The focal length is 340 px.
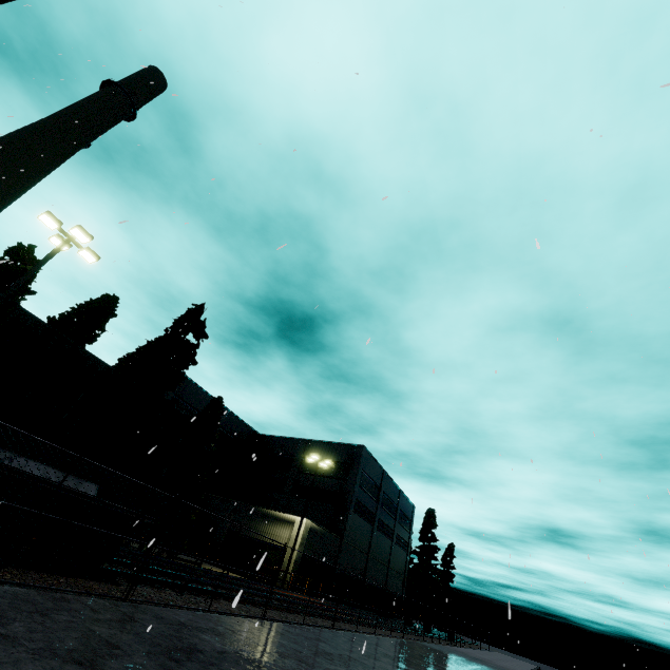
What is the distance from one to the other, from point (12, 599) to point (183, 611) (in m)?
3.96

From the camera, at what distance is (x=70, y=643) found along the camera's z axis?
3966 millimetres

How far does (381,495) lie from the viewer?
4376 centimetres

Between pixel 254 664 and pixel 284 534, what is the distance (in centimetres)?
2654

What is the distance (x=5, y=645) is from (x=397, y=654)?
13.5 metres

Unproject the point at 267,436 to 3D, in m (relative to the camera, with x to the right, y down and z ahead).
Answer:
(-9.42, 14.61, 47.08)

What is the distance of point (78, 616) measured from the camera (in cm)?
495

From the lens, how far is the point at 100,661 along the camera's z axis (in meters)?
3.77

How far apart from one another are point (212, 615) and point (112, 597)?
2.47m

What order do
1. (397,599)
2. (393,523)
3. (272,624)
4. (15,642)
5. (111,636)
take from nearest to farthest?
(15,642) → (111,636) → (272,624) → (397,599) → (393,523)

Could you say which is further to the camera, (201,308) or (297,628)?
(201,308)

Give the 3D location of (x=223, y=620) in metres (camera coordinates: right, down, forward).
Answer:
(-2.66, 6.89, 7.98)

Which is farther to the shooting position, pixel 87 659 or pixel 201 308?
pixel 201 308

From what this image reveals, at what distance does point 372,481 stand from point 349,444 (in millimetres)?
5964

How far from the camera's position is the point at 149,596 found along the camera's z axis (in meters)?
8.09

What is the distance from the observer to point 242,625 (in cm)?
823

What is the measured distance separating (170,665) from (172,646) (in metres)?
0.92

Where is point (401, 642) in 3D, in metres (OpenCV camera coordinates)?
(3.44, 16.04, 17.27)

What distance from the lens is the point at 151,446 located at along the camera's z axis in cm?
912

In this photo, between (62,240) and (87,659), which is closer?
(87,659)

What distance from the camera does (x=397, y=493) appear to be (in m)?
49.6

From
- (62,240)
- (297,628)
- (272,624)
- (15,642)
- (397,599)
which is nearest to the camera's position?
(15,642)

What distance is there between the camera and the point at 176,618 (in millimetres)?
6724
